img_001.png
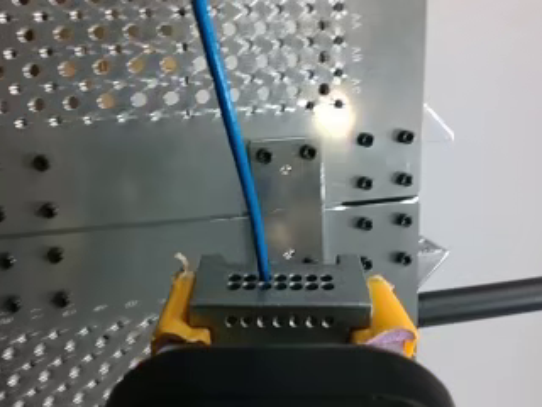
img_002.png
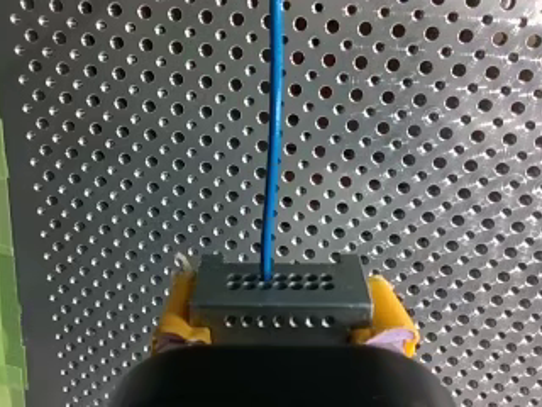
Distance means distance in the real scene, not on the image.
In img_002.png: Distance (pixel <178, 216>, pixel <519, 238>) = 24.6 cm.
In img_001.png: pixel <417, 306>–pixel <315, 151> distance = 17.9 cm.
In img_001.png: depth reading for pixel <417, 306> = 43.2 cm.
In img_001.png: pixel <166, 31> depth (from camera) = 31.7 cm.
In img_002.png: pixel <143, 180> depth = 37.9 cm.
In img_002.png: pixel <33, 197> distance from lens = 39.7 cm.
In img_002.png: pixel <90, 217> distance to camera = 39.9 cm.
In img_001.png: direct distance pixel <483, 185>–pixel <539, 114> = 7.1 cm.
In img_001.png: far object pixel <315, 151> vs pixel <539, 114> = Pixel <539, 114>.
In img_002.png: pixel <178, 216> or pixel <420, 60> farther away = Pixel <178, 216>.
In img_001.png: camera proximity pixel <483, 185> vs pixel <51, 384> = Pixel <51, 384>.
